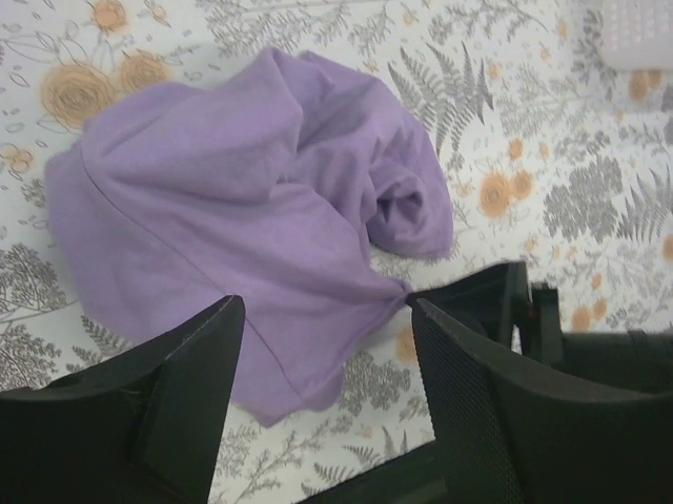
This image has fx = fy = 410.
Find the depth of the cloth seen at x=250, y=188. Measure in mm. Digits only.
Answer: 230
Side offset from my fingertips to the cloth seen at x=250, y=188 in mm? Digits only. Positive means right.
Answer: -42
